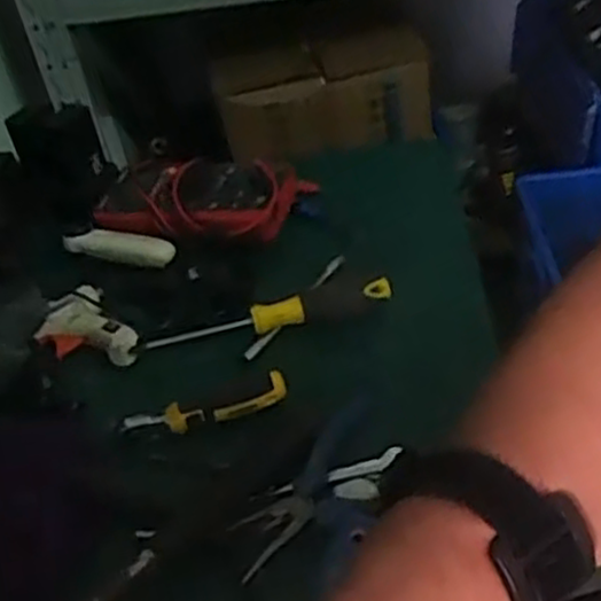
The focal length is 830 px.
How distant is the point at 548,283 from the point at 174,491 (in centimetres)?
141.6

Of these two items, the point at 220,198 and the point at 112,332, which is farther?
the point at 220,198

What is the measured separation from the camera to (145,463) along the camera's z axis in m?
0.577

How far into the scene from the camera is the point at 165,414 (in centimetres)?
59.4

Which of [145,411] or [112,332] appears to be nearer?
[145,411]

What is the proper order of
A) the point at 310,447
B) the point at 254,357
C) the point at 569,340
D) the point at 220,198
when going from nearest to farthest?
the point at 569,340 → the point at 310,447 → the point at 254,357 → the point at 220,198

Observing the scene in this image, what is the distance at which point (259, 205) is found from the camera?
74.8 cm

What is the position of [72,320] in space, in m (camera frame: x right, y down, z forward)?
(-0.192, 0.017, 0.698)

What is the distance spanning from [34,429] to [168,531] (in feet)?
0.511

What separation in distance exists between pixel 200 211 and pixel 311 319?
174 millimetres

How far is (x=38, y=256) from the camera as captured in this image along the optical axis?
2.590 ft

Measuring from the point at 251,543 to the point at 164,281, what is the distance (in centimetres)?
29.6

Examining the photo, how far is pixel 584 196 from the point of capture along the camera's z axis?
5.822 ft

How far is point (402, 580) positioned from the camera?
0.238 meters

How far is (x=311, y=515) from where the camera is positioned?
1.695 feet

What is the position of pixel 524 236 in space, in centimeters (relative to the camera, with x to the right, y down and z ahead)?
(47.7, -13.5, 176.2)

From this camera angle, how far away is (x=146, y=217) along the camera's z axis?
77.6cm

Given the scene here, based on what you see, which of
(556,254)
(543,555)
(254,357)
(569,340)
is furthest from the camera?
(556,254)

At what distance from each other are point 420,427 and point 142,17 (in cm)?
137.9

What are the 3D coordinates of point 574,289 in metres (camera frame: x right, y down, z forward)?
(0.103, -0.004, 0.310)

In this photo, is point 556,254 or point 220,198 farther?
point 556,254

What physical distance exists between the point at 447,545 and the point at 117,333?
0.469 m

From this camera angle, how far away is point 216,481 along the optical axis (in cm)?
55.9
